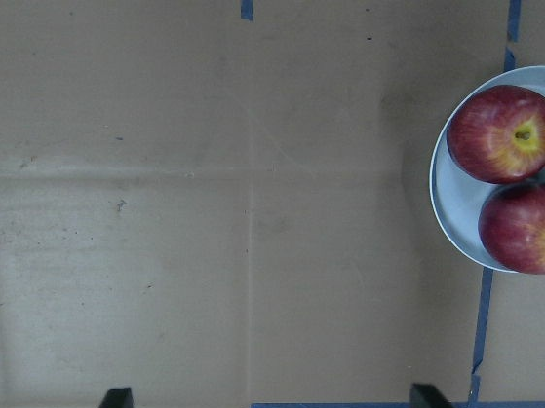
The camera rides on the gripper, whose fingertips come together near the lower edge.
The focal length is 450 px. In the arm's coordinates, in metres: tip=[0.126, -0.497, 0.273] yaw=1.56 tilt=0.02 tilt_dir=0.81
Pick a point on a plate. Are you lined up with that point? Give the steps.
Plate: pixel (459, 195)
Going straight down, the gripper lands at: (245, 261)
Error right in the image ≈ 0.196 m
Error up in the image ≈ 0.058 m
Image right, in the arm's axes = (cos(yaw), sin(yaw)) = (cos(1.56), sin(1.56)) = (0.011, 1.000)
Image up, in the arm's axes = (-sin(yaw), cos(yaw)) = (-1.000, 0.011)
Move = error right × image right + error up × image up = 0.196 × (0.011, 1.000) + 0.058 × (-1.000, 0.011) = (-0.056, 0.197) m
Target = tip + move = (0.126, -0.497) + (-0.056, 0.197) = (0.070, -0.300) m
Distance to move = √((-0.056)² + 0.197²) = 0.205 m
Lined up (within 0.02 m)? 0.205 ≥ 0.02, so no
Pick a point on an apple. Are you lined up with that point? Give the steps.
Apple: pixel (496, 131)
Going straight down, the gripper lands at: (245, 261)
Error right in the image ≈ 0.192 m
Error up in the image ≈ 0.108 m
Image right, in the arm's axes = (cos(yaw), sin(yaw)) = (cos(1.56), sin(1.56)) = (0.011, 1.000)
Image up, in the arm's axes = (-sin(yaw), cos(yaw)) = (-1.000, 0.011)
Move = error right × image right + error up × image up = 0.192 × (0.011, 1.000) + 0.108 × (-1.000, 0.011) = (-0.106, 0.193) m
Target = tip + move = (0.126, -0.497) + (-0.106, 0.193) = (0.020, -0.304) m
Distance to move = √((-0.106)² + 0.193²) = 0.220 m
Lined up (within 0.02 m)? 0.220 ≥ 0.02, so no
